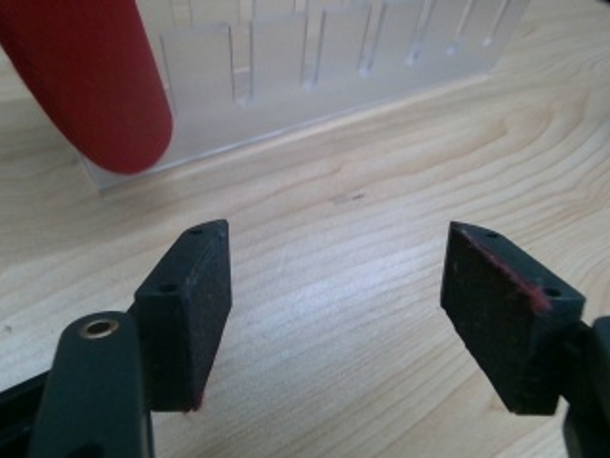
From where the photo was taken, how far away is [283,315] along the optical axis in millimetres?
209

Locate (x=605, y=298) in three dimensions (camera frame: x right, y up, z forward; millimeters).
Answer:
(169, -39, 235)

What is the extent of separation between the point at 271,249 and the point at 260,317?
42mm

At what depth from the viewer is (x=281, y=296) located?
0.705 ft

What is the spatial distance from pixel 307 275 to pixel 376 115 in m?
0.152

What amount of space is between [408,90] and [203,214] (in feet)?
0.628

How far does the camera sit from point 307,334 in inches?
8.05

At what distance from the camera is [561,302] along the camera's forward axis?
0.073 m

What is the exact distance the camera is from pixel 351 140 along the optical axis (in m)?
0.295

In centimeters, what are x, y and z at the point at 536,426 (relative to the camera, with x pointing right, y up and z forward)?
(10.7, -9.1, 19.2)

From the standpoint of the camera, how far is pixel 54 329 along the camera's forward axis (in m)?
0.183

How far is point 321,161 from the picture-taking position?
279mm

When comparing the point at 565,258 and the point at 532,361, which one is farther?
the point at 565,258

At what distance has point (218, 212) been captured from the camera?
0.800 feet

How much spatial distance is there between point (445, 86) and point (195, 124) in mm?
213

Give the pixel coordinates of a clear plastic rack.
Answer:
[321, 65]

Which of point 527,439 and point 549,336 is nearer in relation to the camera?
point 549,336

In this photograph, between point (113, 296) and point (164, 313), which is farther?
point (113, 296)
